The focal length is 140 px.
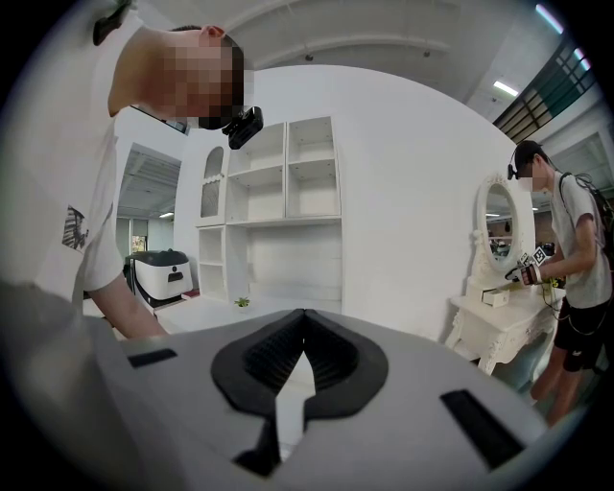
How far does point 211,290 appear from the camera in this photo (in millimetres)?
953

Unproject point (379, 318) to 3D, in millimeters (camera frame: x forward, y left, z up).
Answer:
(829, -481, -520)

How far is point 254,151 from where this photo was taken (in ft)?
3.36

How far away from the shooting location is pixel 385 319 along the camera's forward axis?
818 millimetres

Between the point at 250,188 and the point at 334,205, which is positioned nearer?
the point at 334,205

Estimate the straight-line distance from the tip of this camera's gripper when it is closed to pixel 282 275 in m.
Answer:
0.95

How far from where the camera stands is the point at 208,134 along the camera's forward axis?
1.34 meters

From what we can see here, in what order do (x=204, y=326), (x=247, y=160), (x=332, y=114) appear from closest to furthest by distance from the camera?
(x=204, y=326) → (x=332, y=114) → (x=247, y=160)

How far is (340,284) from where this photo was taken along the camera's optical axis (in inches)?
36.06

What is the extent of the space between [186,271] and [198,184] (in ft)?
3.12

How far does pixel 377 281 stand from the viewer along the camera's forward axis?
2.754 feet

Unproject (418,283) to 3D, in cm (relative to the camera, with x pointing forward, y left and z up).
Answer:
(76.6, -71.3, -27.5)

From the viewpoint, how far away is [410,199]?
784 millimetres

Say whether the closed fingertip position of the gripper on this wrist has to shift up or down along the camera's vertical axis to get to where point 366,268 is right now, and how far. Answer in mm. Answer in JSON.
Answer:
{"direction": "down", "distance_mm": 128}

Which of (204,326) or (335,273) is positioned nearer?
(204,326)

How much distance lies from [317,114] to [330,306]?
1.42 m

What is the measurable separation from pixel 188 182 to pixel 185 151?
2.151 feet

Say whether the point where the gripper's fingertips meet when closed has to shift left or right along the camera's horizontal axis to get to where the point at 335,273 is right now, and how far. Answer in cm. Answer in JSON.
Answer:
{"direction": "right", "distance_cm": 19.6}

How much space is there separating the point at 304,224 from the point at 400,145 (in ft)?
2.87

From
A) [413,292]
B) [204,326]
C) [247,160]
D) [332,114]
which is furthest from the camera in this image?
[247,160]

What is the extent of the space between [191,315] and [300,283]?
0.70 m

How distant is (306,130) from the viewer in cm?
82.2

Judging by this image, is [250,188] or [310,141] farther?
[250,188]

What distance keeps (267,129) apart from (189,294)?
4.500 feet

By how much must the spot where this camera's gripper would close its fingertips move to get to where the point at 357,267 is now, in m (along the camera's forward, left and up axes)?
(0.771, -0.328, -0.117)

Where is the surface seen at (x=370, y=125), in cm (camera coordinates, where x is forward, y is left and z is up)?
(84.2, -46.9, 84.2)

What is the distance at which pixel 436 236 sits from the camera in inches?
28.95
